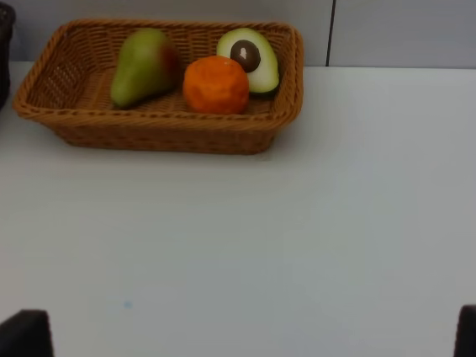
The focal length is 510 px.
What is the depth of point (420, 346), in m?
0.402
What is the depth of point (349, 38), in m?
0.634
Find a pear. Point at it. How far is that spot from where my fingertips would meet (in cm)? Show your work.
Where the fingertips would meet: pixel (260, 334), depth: about 12.0 cm
Pear: pixel (148, 71), depth: about 57.0 cm
Forward = object depth - fingertip depth = 57.0 - 12.0 = 45.0 cm
Right of the fingertips: about -10.7 cm
Down from the fingertips: about -17.9 cm
Straight-line distance = sqrt(forward^2 + right^2 + down^2) = sqrt(45.0^2 + (-10.7)^2 + (-17.9)^2) = 49.6 cm
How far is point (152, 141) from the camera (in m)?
0.545
